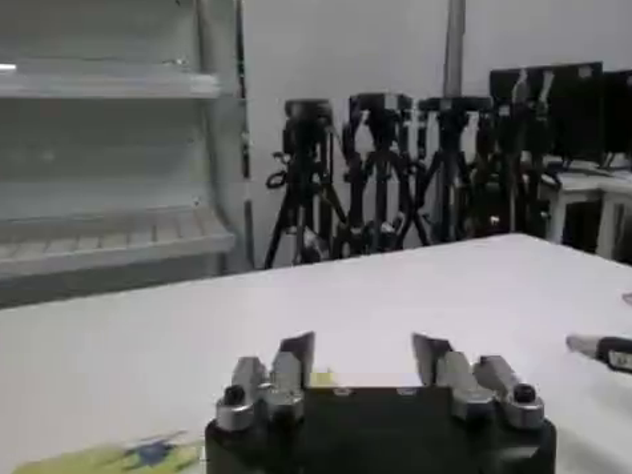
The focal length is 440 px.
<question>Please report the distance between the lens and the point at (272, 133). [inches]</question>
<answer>63.3</answer>
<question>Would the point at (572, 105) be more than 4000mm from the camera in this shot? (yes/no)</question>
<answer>no</answer>
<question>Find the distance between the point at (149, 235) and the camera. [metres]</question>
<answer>1.124</answer>
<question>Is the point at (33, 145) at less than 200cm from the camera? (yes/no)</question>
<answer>yes</answer>
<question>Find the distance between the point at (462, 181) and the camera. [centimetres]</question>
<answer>151.2</answer>
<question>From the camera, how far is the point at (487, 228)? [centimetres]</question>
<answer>139.9</answer>
